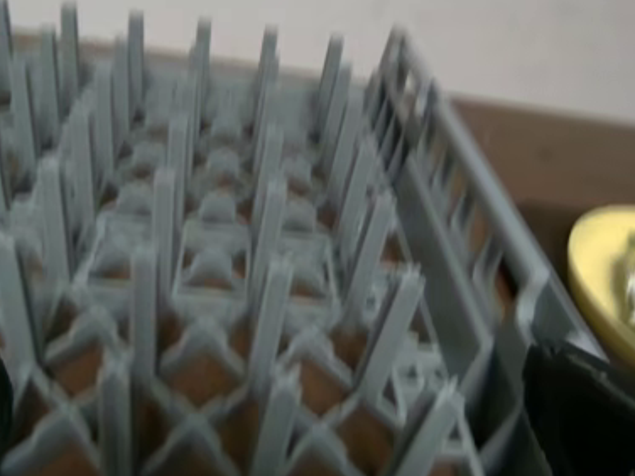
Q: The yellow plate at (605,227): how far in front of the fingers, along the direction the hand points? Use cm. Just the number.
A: 27.6
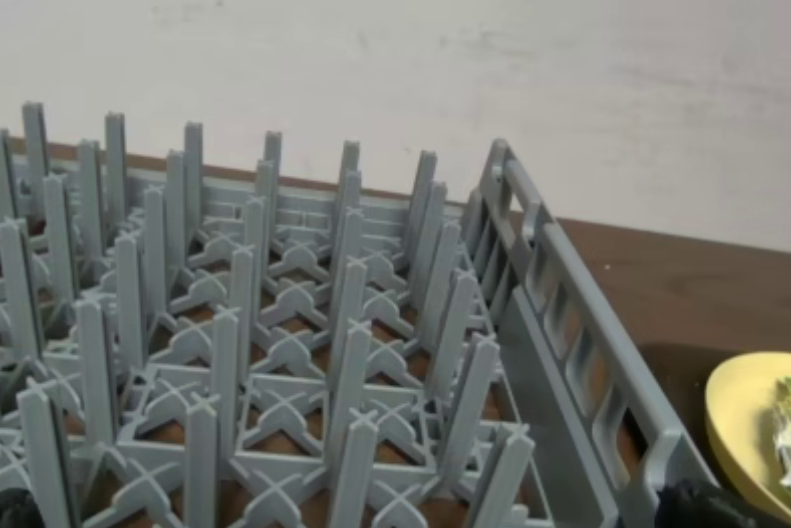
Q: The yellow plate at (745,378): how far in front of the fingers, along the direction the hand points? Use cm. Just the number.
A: 26.4
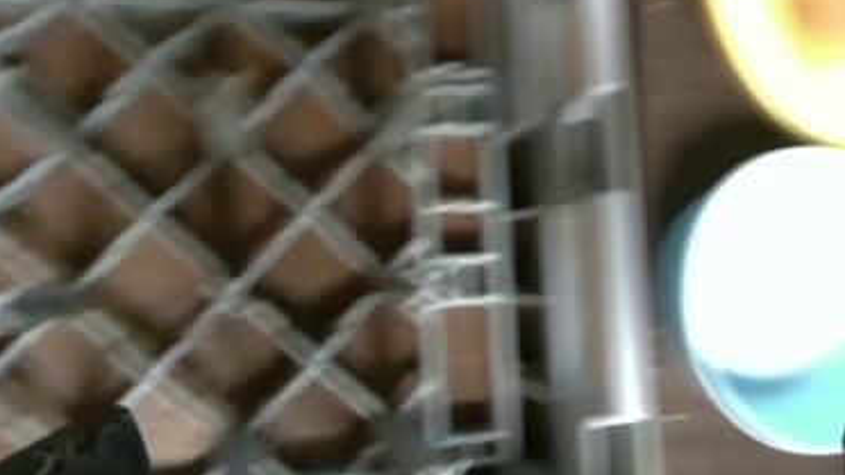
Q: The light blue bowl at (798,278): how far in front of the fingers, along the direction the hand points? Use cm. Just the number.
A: 20.0
